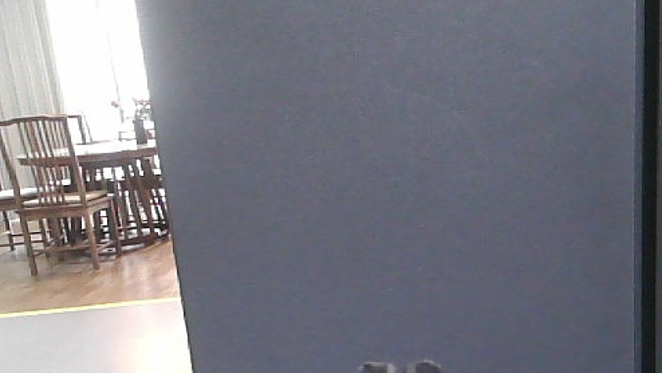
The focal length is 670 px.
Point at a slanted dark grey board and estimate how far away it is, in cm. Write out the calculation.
Location: (397, 129)
Opposite edges: (177, 252), (635, 252)
Apparent size = 635 - 177 = 458 px
Physical size: about 36.9 cm
Distance = focal length * physical size / apparent size = 670 * 36.9 / 458 = 54.0 cm
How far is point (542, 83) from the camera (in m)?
0.514
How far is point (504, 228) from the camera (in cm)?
54.3
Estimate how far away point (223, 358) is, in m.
0.540
